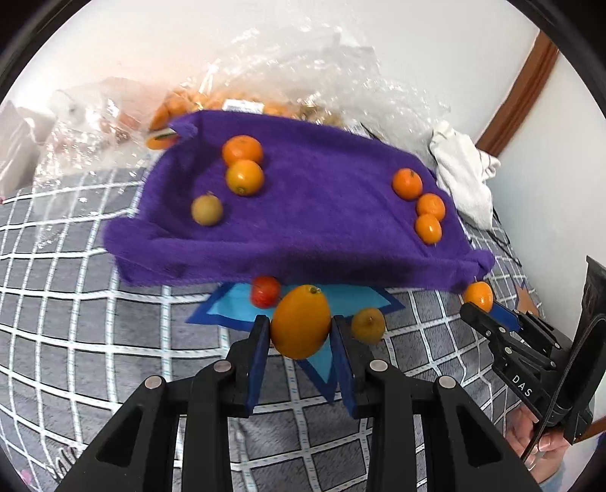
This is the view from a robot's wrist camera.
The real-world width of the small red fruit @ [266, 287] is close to 0.019 metres.
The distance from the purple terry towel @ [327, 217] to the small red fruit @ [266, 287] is 0.105 metres.
